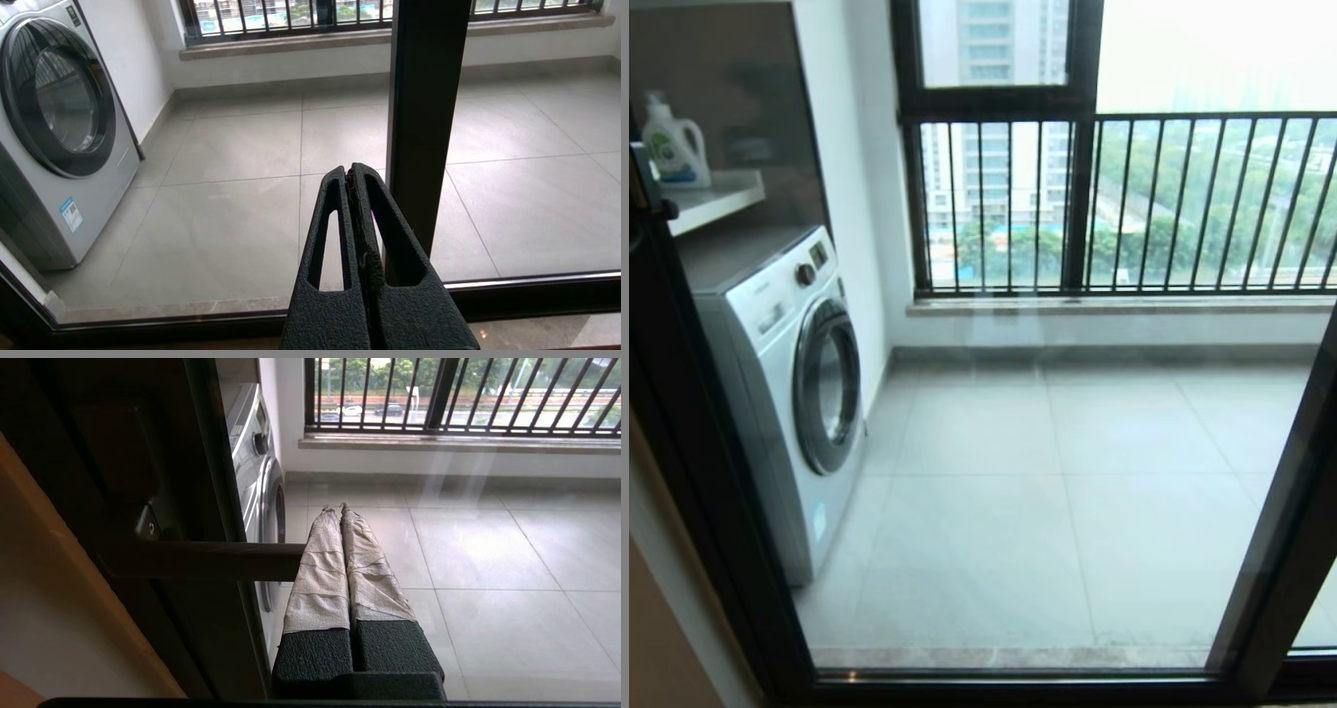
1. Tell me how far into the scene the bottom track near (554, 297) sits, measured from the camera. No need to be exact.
about 0.9 m
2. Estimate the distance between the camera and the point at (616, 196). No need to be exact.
about 1.3 m
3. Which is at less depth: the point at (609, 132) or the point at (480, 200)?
the point at (480, 200)
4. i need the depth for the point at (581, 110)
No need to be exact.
about 1.7 m
